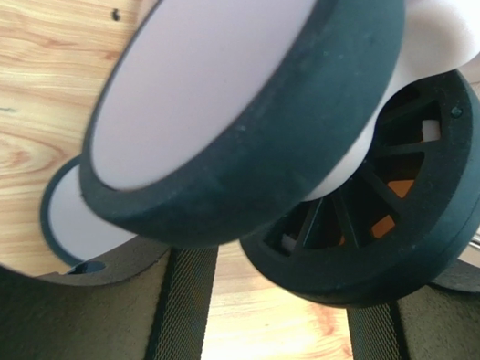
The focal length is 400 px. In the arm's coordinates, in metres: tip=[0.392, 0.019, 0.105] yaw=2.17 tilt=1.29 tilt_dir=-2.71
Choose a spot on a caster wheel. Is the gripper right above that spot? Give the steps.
Caster wheel: pixel (366, 241)
Where the gripper would land: (279, 193)
Offset right in the picture ≈ -0.017 m (measured in the arm's xy plane; from this camera angle, the point appears right of the landing spot)
Offset up in the picture ≈ -0.026 m
Picture right, in the arm's axes = (cos(yaw), sin(yaw)) = (cos(2.17), sin(2.17)) = (-0.564, 0.826)
Picture up, in the arm's axes = (-sin(yaw), cos(yaw)) = (-0.826, -0.564)
Move = offset right × picture right + offset up × picture up = -0.017 × (-0.564, 0.826) + (-0.026) × (-0.826, -0.564) = (0.031, 0.001) m
New position = tip + move = (0.392, 0.019) + (0.031, 0.001) = (0.423, 0.020) m
Length of the move = √(0.031² + 0.001²) = 0.031 m
Lined up (within 0.02 m)? 0.031 ≥ 0.02, so no
